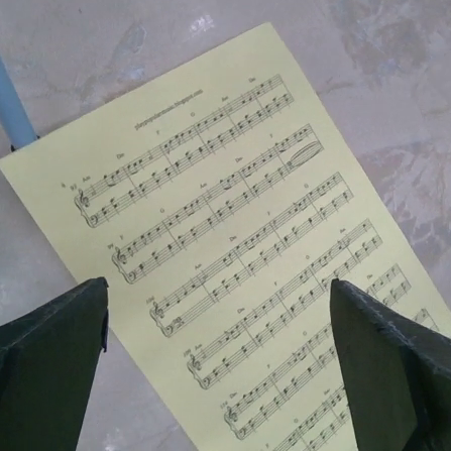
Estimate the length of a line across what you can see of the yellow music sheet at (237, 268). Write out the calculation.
Real span ≈ 20.8 cm
Edge pixels: (121, 341), (371, 186)
Apparent span = √((371 - 121)² + (341 - 186)²) = 294 px
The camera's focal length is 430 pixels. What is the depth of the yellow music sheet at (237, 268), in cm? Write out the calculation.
Depth = focal length · real span / apparent span = 430 · 20.8 / 294 = 30.4 cm
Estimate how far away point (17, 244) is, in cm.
25.4
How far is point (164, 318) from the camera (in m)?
0.275
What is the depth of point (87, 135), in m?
0.272
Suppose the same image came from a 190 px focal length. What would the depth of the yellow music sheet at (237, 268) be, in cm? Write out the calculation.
Depth = focal length · real span / apparent span = 190 · 20.8 / 294 = 13.4 cm
